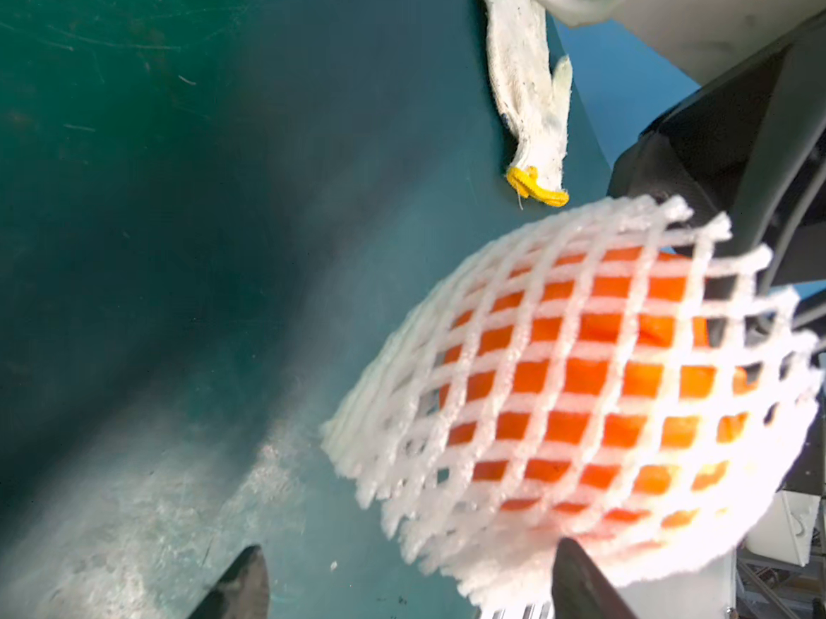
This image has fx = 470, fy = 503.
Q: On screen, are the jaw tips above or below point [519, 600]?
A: Above.
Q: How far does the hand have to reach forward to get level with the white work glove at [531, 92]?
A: 0.302 m.
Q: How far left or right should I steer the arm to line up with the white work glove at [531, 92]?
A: Right 0.087 m.
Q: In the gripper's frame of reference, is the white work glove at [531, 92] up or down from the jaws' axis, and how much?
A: Up 0.041 m.
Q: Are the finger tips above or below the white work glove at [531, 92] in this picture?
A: Below.
